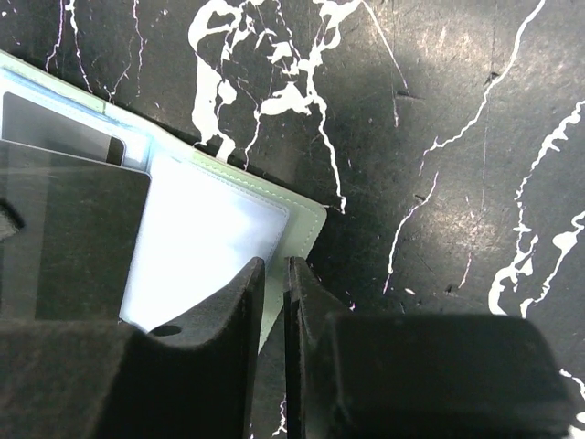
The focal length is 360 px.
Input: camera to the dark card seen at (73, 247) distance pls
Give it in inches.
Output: About 6.0 in from the camera.
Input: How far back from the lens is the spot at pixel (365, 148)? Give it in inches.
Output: I'd say 5.2 in.
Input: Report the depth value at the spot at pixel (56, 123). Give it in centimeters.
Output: The depth is 15.2 cm.
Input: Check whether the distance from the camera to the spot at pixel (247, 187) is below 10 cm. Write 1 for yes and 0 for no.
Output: 0
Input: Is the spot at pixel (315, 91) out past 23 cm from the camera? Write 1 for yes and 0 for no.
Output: 0
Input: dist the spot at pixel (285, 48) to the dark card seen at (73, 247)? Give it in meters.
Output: Around 0.119 m.
